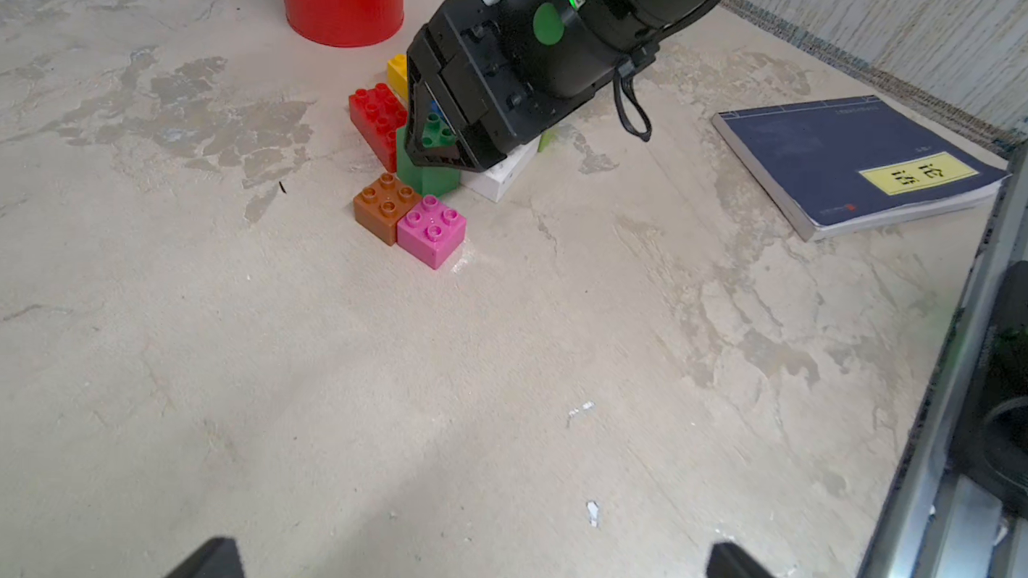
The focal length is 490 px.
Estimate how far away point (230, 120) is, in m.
0.352
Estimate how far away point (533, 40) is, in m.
0.219
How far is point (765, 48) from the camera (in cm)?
49.6
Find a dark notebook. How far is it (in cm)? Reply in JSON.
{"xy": [851, 168], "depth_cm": 38.5}
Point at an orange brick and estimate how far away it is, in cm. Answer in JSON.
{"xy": [387, 198], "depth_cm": 30.3}
